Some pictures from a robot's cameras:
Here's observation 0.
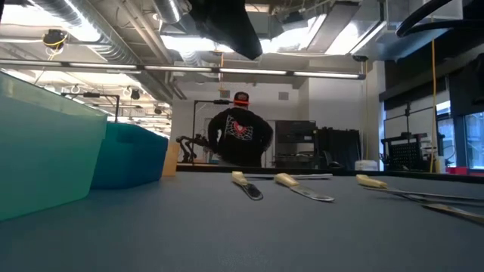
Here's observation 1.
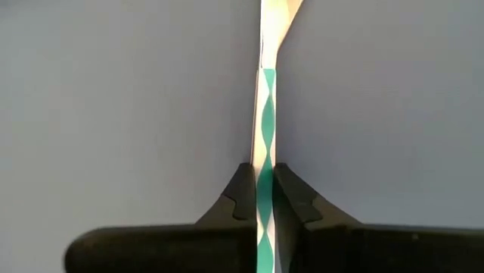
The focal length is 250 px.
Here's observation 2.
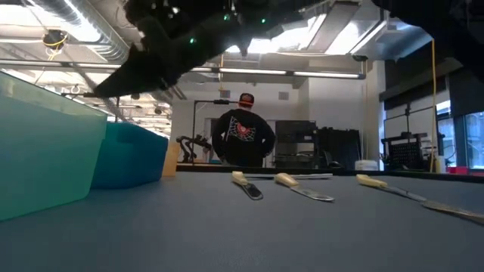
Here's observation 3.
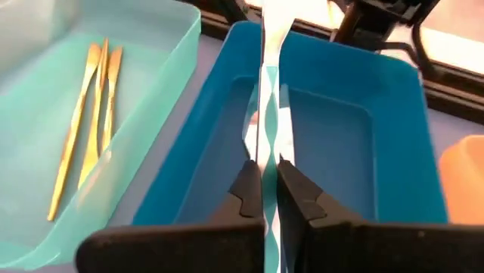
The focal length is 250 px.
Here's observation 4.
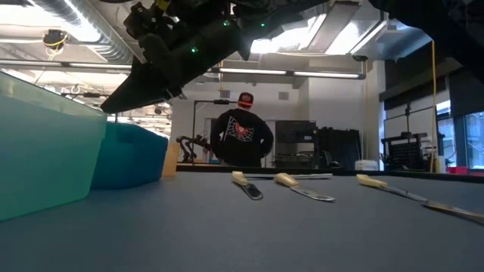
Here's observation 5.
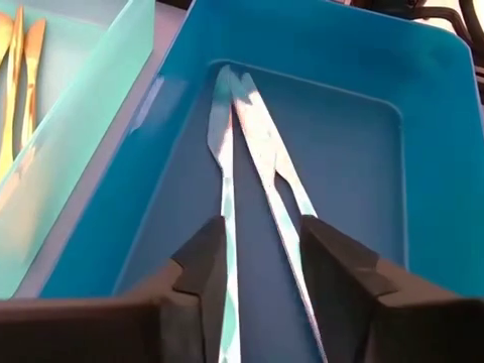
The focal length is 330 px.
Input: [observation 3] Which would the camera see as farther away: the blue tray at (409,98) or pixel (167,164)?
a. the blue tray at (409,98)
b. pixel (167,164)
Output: a.
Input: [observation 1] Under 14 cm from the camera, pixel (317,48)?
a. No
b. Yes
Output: b.
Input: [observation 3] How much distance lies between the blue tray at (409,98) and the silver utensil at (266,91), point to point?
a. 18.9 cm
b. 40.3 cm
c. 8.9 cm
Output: a.
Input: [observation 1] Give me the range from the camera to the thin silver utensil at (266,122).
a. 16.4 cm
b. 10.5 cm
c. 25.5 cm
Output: b.
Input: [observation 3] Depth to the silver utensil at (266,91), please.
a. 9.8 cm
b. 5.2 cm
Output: a.
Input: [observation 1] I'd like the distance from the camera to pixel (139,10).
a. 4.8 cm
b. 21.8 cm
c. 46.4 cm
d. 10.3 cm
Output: d.
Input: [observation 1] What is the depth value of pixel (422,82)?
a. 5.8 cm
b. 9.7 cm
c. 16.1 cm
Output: b.
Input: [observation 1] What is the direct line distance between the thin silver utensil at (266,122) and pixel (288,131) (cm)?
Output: 1.0 cm
